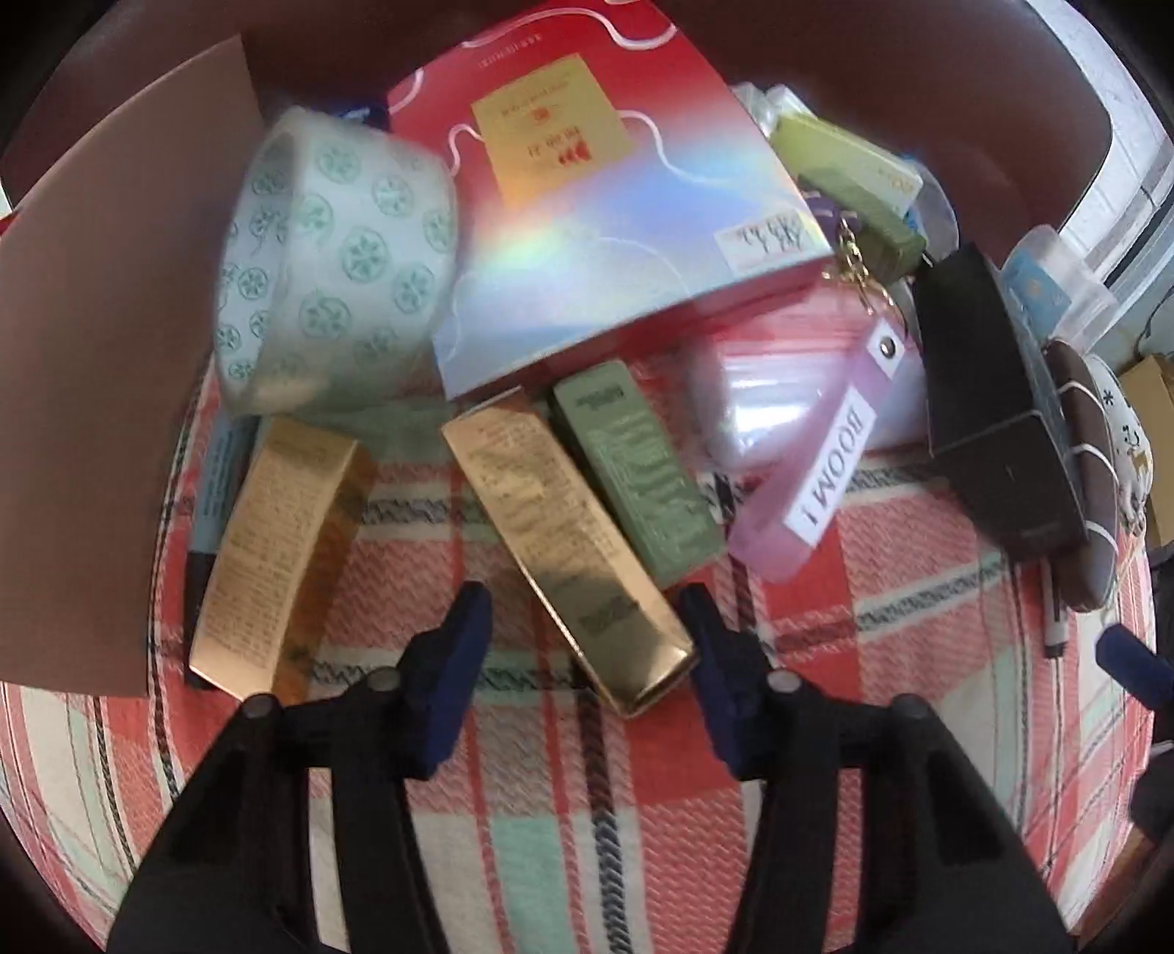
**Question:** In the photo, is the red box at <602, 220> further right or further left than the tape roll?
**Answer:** right

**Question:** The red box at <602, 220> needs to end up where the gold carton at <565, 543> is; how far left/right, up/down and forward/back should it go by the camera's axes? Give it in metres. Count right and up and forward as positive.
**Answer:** -0.008, -0.075, 0.004

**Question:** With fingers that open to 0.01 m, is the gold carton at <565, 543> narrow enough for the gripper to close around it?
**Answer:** No

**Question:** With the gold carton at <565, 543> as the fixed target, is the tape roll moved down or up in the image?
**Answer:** down

